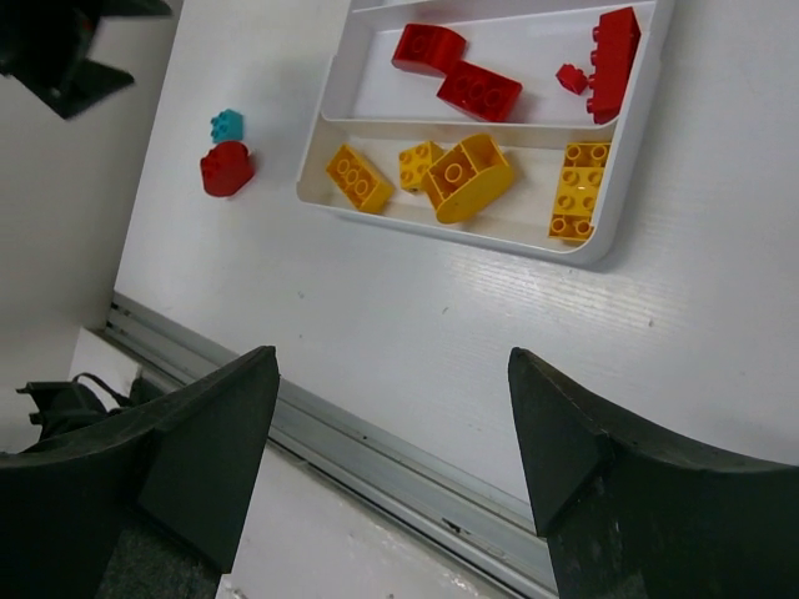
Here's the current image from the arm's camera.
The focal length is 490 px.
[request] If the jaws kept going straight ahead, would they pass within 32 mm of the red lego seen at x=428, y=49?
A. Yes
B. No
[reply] B
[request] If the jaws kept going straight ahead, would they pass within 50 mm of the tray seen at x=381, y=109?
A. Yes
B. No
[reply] B
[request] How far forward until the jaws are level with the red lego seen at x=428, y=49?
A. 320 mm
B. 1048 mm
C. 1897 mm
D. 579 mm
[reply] A
